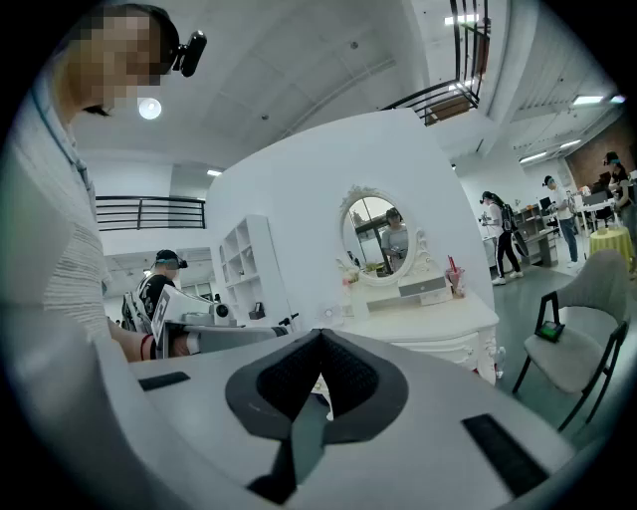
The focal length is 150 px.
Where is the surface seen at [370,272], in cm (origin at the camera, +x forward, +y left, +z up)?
(105.0, -36.1, -11.9)

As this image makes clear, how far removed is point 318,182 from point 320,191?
0.311 ft

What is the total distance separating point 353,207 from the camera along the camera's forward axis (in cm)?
106.9

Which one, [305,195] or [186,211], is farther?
[186,211]

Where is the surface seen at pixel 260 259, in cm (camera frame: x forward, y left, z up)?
(145.3, 60.9, -3.6)

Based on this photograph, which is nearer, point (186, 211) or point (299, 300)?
point (299, 300)

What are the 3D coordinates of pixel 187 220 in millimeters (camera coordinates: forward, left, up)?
(2878, 3206, 852)

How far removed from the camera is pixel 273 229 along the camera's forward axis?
1595 mm

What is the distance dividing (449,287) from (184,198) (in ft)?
16.440

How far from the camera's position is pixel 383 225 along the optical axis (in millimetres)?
973

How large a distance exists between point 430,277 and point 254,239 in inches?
59.24

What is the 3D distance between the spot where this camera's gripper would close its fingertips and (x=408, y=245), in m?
0.946

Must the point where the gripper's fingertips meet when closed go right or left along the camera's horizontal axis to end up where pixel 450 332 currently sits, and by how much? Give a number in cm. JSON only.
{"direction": "right", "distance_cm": 48.2}

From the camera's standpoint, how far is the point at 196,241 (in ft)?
9.389

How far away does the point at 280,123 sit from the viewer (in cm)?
353.9

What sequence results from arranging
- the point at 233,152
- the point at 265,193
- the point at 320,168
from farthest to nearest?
1. the point at 233,152
2. the point at 265,193
3. the point at 320,168

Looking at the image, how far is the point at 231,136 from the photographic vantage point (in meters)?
3.270

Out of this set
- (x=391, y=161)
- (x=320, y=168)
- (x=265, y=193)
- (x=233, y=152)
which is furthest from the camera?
(x=233, y=152)

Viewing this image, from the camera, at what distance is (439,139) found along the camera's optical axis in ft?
2.244

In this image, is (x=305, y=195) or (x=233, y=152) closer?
(x=305, y=195)

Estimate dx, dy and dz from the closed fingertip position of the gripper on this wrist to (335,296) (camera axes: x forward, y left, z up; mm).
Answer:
(1083, -130, -274)

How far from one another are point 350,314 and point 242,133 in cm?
522.0

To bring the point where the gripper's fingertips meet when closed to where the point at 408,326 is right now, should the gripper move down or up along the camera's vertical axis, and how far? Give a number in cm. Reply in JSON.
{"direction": "down", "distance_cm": 26.5}

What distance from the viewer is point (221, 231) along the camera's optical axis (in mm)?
2449

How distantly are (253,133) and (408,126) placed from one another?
463.3 cm

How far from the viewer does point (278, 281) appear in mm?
1523

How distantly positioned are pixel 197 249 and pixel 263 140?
144.87 inches
